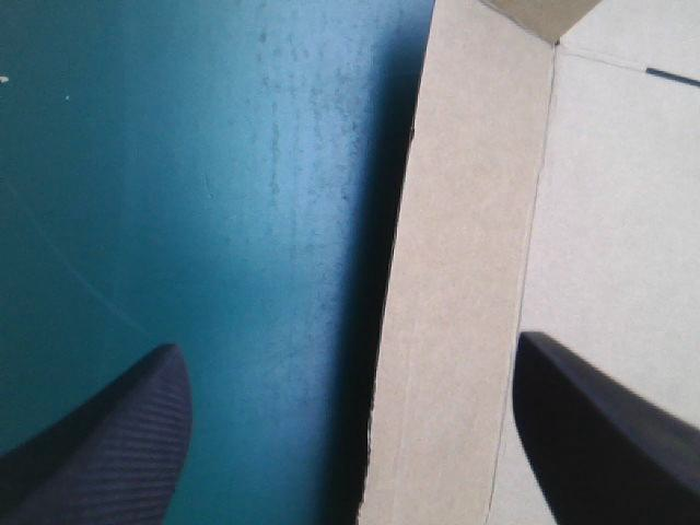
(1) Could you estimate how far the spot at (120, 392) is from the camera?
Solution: Close to 94 millimetres.
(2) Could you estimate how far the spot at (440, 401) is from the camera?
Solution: Close to 298 millimetres.
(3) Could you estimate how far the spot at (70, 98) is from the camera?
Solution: Close to 252 millimetres.
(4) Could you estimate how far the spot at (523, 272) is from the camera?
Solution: Close to 309 millimetres.
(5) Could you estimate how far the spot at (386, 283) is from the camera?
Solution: Close to 290 millimetres.
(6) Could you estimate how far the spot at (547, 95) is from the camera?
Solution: Close to 311 millimetres.
